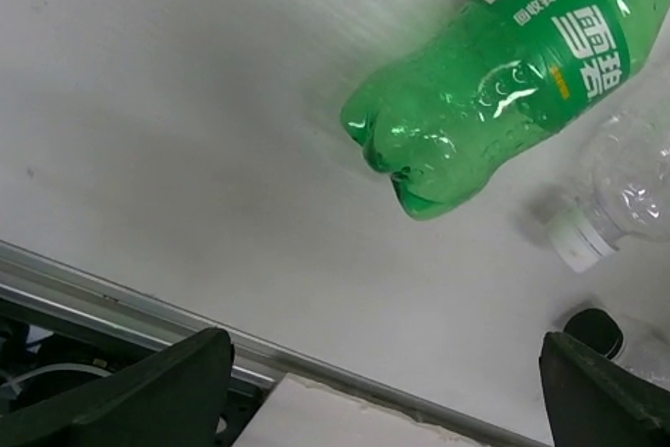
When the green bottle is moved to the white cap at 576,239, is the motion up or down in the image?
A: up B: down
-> B
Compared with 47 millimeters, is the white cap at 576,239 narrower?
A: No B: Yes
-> B
